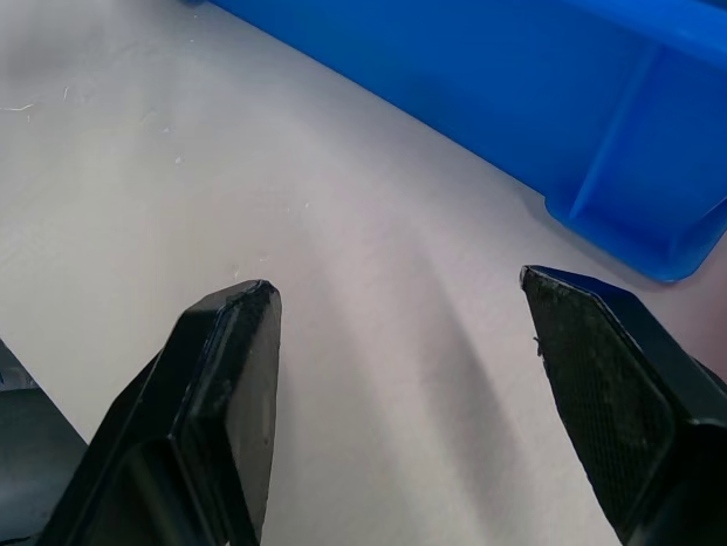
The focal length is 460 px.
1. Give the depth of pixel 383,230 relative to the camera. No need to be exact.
0.17 meters or so.
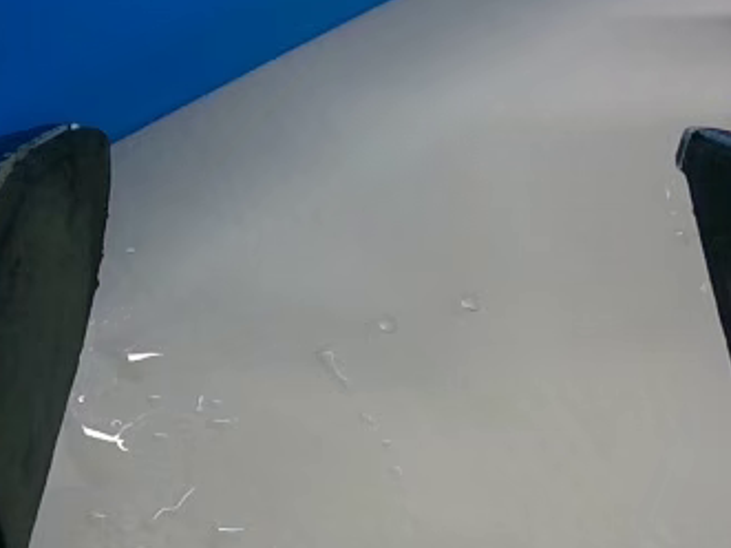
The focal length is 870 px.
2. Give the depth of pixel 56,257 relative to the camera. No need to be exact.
0.08 meters or so.
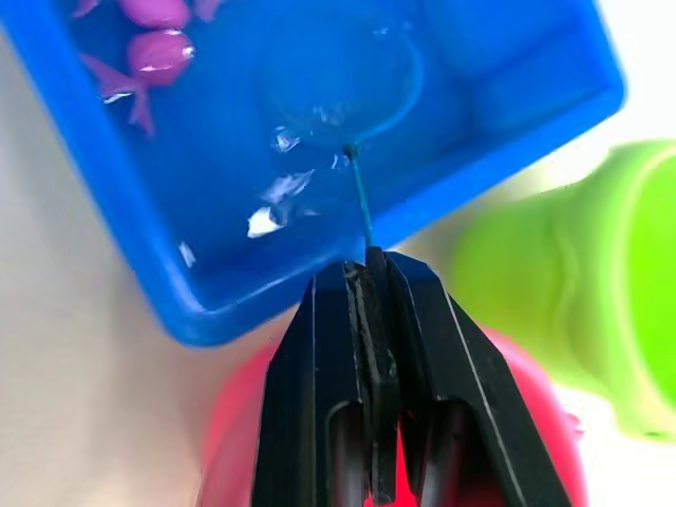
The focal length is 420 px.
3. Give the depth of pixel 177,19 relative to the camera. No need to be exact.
0.15 meters or so.
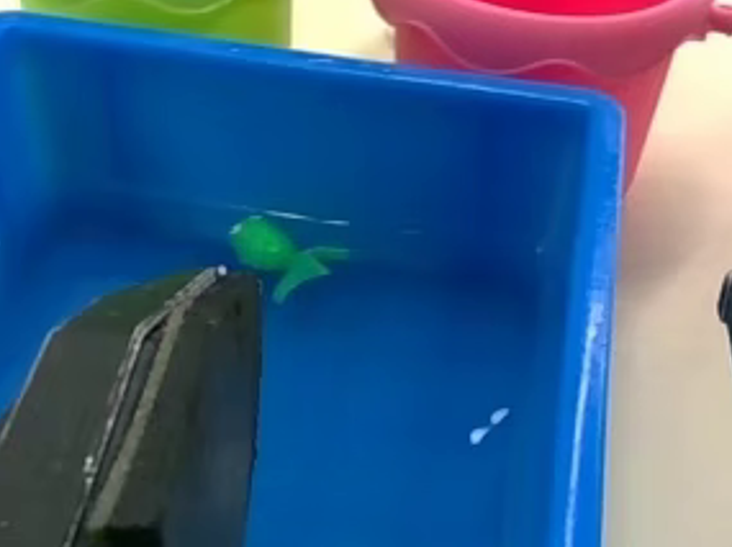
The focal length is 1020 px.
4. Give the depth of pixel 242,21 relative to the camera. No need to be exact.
0.35 meters or so.
